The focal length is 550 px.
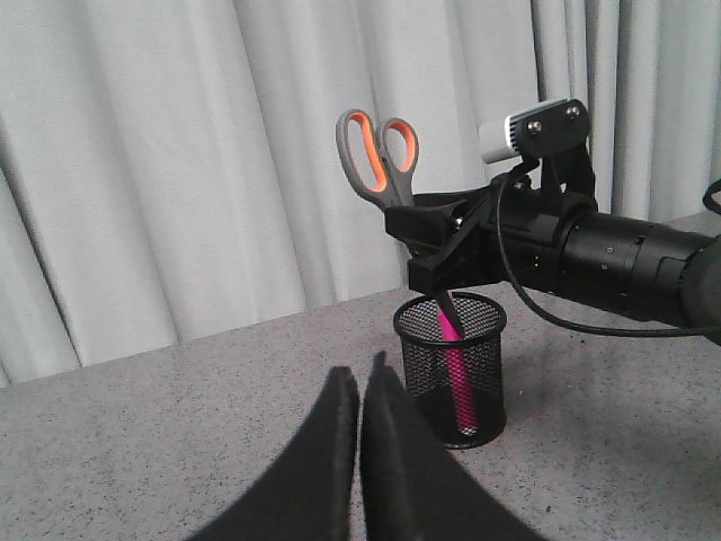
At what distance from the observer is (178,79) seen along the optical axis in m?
0.600

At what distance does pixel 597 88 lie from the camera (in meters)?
0.780

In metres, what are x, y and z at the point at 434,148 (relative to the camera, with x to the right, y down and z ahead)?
(0.091, -0.124, 0.692)

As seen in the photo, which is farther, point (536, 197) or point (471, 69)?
point (471, 69)

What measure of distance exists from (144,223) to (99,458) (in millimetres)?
257

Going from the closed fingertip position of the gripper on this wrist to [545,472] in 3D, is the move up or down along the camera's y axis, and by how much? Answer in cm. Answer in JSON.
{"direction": "down", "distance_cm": 12.9}

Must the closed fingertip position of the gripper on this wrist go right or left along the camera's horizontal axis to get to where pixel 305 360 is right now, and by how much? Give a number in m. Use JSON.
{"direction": "left", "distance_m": 0.058}

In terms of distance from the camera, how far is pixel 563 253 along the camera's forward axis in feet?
1.042

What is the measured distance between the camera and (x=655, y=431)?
42.9 centimetres

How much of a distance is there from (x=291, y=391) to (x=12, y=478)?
0.239 m

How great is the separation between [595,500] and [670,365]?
19.1 centimetres

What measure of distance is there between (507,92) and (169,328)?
1.722ft

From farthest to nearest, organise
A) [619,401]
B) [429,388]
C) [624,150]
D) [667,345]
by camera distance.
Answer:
1. [624,150]
2. [667,345]
3. [619,401]
4. [429,388]

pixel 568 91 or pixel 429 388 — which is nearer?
pixel 429 388

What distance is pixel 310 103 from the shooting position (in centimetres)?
62.6

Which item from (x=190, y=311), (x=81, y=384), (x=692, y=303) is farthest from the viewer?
(x=190, y=311)

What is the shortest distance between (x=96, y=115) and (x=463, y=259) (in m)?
0.429

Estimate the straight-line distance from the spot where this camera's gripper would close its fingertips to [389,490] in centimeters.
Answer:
4.4

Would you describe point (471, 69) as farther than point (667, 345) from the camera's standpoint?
Yes

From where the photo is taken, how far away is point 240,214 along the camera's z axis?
62.7 centimetres

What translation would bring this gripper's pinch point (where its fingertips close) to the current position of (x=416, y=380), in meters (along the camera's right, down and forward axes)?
(0.044, 0.072, 0.324)

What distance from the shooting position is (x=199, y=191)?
0.641 metres

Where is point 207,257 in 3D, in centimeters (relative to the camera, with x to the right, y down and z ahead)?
(-18.4, 1.1, 66.8)

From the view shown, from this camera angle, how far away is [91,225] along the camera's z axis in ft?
1.924

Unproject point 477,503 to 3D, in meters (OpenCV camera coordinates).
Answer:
(0.014, 0.031, 0.068)

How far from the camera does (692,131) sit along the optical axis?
845mm

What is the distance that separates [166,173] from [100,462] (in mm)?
310
